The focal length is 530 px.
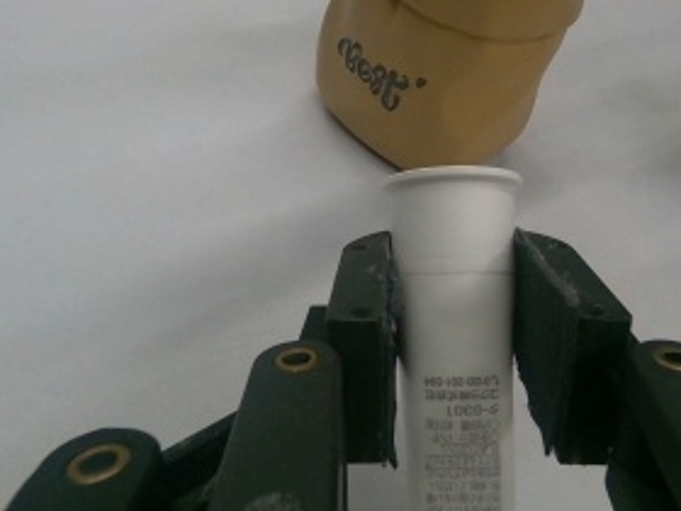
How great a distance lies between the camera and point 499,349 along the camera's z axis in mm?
91

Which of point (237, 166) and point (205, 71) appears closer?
point (237, 166)

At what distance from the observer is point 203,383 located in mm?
136

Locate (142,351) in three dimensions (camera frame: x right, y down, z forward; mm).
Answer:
(-50, 25, 139)

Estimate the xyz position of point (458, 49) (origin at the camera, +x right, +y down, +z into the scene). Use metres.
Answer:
(0.035, -0.060, 0.153)

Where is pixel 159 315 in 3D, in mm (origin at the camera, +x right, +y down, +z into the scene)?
(-48, 16, 147)

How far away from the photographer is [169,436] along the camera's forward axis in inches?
4.97

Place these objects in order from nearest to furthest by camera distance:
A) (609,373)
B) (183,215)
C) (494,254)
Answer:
1. (609,373)
2. (494,254)
3. (183,215)

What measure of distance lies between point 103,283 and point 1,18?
0.468 feet

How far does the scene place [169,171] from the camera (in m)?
0.182

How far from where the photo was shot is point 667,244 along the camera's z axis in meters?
0.191

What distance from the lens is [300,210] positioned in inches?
7.03

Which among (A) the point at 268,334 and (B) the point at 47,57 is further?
(B) the point at 47,57

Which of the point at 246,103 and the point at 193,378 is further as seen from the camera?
the point at 246,103

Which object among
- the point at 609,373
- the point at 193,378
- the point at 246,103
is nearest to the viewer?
the point at 609,373

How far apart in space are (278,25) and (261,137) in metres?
0.083

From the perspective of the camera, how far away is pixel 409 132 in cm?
17.7

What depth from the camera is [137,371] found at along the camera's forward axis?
5.36 inches

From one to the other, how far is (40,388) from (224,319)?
0.147 feet

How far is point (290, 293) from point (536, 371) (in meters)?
0.088

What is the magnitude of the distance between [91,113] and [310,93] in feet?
0.264

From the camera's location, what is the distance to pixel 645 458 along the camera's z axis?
62 mm

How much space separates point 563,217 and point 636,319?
0.048 metres
